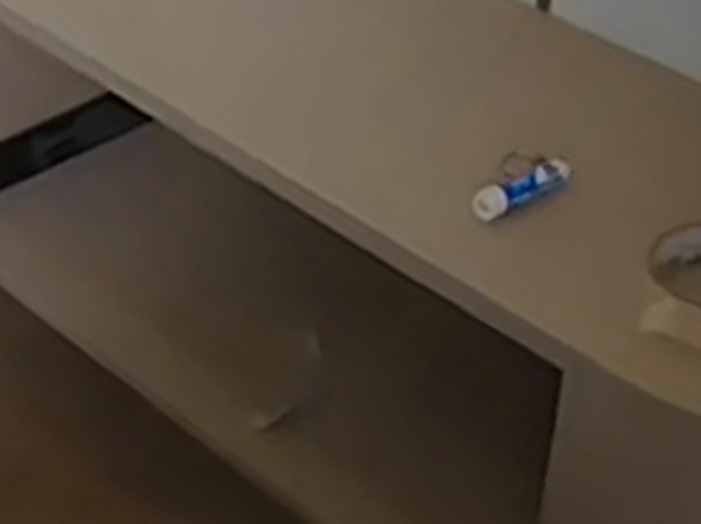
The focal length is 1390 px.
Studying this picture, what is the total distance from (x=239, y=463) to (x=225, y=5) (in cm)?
34.6

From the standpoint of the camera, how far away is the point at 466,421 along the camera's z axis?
1.038m

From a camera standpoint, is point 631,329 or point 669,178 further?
point 669,178

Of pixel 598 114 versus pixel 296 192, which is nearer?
pixel 296 192

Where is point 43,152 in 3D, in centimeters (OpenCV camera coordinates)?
(-26.8, -9.5, 123.0)

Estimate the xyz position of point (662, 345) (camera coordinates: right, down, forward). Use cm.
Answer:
(16.6, 4.4, 73.1)

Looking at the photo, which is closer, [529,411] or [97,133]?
[529,411]

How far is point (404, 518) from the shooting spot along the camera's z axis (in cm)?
105.5

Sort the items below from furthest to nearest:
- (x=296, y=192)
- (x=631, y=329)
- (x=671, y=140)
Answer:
1. (x=671, y=140)
2. (x=296, y=192)
3. (x=631, y=329)

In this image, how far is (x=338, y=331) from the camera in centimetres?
103.3

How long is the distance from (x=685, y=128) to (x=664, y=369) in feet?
0.961

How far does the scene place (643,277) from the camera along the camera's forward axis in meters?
0.697

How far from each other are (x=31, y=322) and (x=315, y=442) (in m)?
0.283

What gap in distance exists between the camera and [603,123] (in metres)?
1.036

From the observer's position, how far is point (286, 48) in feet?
3.542

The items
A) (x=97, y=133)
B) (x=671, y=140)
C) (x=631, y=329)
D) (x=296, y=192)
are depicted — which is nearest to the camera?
(x=631, y=329)

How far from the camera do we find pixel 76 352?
1.159 meters

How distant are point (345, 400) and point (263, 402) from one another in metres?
0.065

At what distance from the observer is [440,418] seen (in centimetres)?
103.8

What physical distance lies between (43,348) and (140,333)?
5.20 inches

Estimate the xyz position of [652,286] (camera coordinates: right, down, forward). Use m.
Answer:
(0.154, 0.013, 0.704)

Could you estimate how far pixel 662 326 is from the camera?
72.2 cm

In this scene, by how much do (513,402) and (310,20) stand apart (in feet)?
1.070
